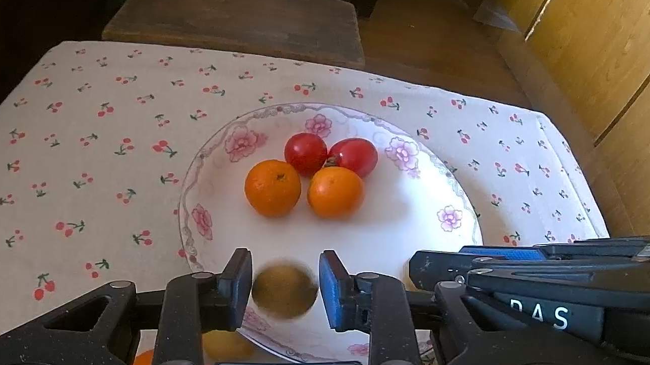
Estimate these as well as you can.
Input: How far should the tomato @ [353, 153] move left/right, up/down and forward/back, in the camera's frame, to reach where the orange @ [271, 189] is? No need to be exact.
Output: 5 cm left, 2 cm down, 3 cm back
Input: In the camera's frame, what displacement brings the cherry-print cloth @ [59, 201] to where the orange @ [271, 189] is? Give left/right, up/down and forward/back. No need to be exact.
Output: 14 cm right, 1 cm up, 1 cm forward
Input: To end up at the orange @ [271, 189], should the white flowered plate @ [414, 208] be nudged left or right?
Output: left
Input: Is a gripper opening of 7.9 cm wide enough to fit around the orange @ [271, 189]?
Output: yes
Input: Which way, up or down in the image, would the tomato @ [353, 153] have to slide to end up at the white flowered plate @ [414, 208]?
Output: down
